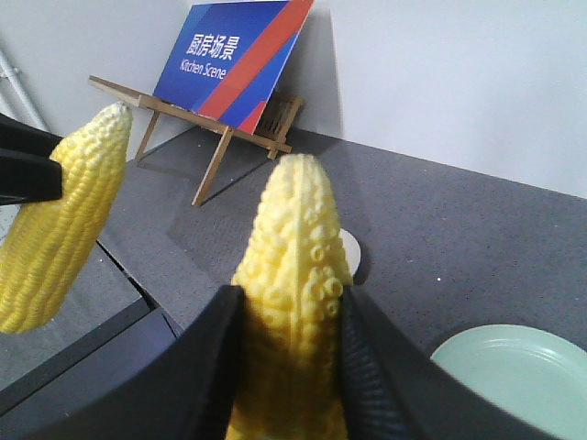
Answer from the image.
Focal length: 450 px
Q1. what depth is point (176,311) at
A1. It's roughly 76.3cm from the lens.

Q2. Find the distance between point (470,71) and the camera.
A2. About 77.9cm.

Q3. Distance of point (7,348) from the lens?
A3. 79.2cm or so.

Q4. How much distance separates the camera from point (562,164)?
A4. It's about 74.4cm away.

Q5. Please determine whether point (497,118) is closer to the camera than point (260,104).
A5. yep

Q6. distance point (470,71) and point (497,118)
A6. Straight line: 9.5cm.

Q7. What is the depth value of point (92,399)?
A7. It's 83.8cm away.

